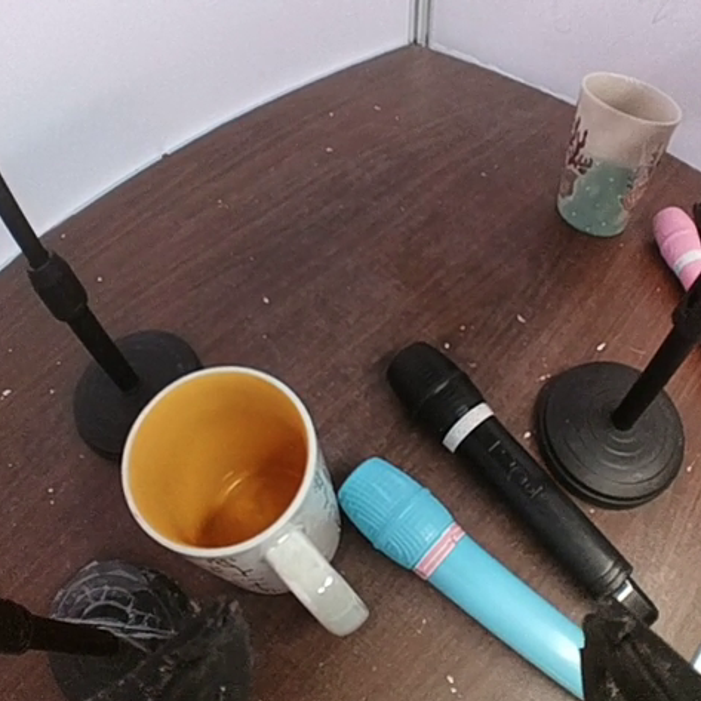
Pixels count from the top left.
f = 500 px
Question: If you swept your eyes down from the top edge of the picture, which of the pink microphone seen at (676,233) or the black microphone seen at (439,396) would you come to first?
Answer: The pink microphone.

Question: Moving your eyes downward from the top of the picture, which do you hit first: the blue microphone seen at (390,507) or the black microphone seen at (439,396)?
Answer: The black microphone.

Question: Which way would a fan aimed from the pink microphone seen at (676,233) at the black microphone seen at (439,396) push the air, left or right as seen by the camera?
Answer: Left.

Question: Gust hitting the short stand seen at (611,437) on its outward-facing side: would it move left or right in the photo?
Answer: Left.

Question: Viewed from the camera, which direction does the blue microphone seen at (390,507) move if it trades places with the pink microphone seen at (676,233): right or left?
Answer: Right.

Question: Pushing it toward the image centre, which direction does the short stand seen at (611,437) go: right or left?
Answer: Left.

